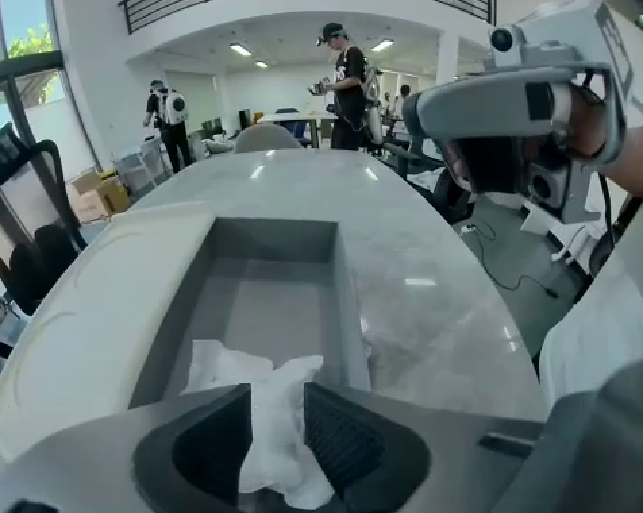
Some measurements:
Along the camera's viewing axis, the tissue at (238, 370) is 12 centimetres out.
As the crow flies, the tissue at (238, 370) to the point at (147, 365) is 6 centimetres.
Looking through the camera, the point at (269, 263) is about 23 centimetres away.
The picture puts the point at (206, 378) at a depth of 11 centimetres.
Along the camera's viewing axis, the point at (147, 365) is 8 centimetres out.
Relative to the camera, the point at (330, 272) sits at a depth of 23 centimetres.
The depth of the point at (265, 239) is 22 centimetres.
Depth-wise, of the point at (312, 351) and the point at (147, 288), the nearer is the point at (147, 288).
